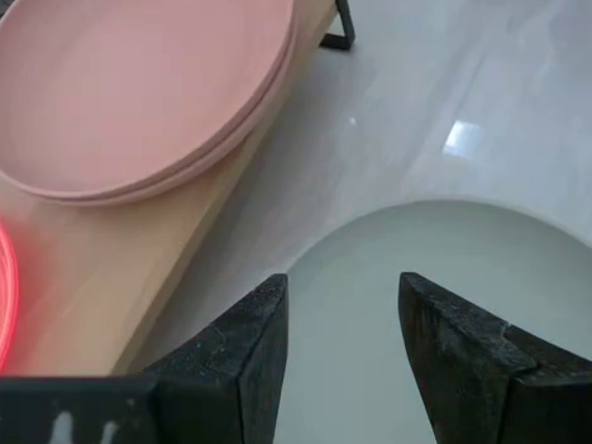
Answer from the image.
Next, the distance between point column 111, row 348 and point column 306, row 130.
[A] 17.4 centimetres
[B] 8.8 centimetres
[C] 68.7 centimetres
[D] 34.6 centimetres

[A] 17.4 centimetres

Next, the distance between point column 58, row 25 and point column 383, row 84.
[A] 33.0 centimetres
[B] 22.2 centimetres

[B] 22.2 centimetres

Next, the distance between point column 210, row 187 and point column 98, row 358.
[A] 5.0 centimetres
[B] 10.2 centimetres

[B] 10.2 centimetres

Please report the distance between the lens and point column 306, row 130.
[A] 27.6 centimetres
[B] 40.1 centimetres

[A] 27.6 centimetres

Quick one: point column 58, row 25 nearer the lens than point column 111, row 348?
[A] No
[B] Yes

[A] No

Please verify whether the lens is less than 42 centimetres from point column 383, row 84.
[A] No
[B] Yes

[B] Yes

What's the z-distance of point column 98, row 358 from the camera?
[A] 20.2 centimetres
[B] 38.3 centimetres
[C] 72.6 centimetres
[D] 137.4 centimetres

[A] 20.2 centimetres

